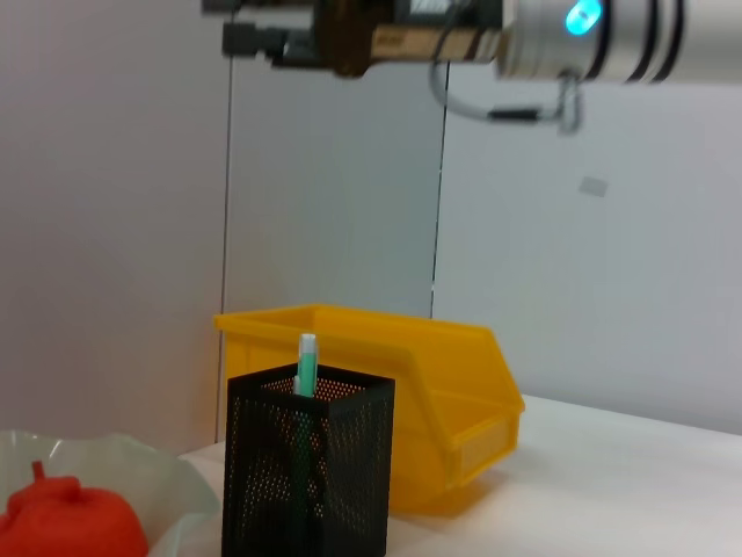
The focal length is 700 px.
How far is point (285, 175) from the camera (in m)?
0.674
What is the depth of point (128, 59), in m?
0.514
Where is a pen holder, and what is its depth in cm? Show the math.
Pixel: (307, 467)
Edges: (226, 459), (390, 466)
Apparent size = sqrt((390 - 226)^2 + (466 - 459)^2) = 164 px
Physical size: about 9.6 cm
Distance from the camera = focal length * physical size / apparent size = 700 * 9.6 / 164 = 41.0 cm
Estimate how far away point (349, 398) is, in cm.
38.3
